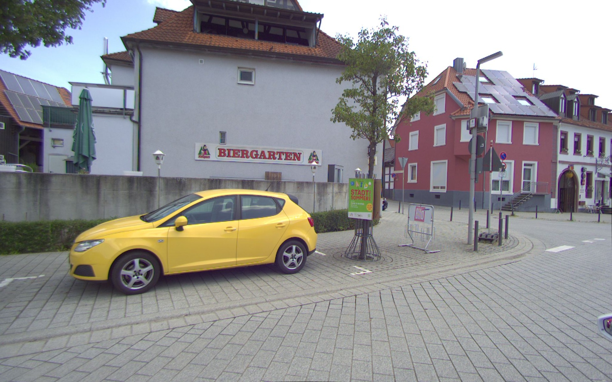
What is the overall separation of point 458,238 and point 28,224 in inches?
435

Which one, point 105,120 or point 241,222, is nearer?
point 241,222

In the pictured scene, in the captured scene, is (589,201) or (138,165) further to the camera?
(589,201)

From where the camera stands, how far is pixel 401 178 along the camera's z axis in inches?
1344

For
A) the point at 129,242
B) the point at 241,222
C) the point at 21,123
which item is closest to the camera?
the point at 129,242

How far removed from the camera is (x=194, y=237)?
473cm

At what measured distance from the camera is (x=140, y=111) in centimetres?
1405

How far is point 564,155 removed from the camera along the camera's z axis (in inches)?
1125

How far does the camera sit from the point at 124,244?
4269 mm

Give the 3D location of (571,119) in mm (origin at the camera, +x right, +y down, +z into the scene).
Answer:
(24237, -6559, 28874)

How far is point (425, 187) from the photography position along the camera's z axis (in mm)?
30738

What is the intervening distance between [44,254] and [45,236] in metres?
0.68

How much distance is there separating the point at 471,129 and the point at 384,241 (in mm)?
4063

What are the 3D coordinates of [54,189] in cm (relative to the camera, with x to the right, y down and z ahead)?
(-598, -8, 740)

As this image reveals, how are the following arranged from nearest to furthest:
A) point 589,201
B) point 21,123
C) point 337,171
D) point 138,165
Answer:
point 337,171
point 138,165
point 21,123
point 589,201

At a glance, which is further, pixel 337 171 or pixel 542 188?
pixel 542 188

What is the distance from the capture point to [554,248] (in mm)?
8669

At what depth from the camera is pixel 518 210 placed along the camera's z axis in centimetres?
2394

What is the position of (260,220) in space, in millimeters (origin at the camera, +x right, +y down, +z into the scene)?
(-811, 446, 5323)

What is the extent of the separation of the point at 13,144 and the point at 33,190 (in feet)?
83.6

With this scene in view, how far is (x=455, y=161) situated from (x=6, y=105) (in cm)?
3749

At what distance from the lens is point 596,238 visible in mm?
10364

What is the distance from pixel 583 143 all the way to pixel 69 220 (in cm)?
3949
